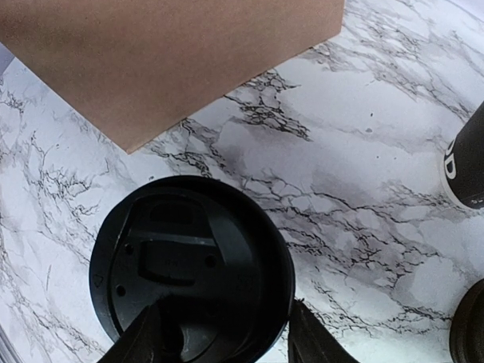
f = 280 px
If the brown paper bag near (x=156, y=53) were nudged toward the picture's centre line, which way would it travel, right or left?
right

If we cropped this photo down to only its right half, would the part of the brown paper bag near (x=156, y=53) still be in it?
no

